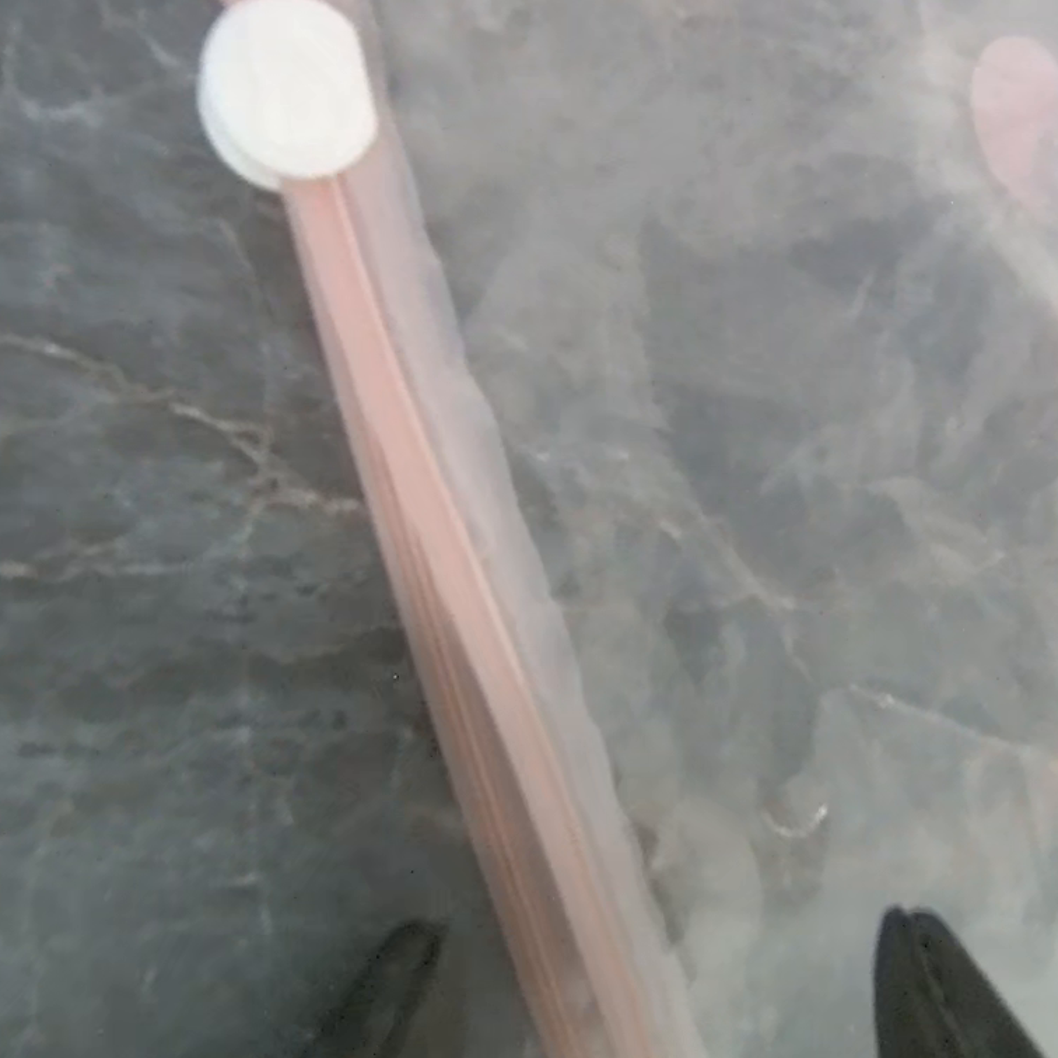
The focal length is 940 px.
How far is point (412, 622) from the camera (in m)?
0.099
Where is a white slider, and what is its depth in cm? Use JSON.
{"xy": [288, 94], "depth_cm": 9.3}
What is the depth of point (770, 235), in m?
0.123
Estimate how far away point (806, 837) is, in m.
0.122
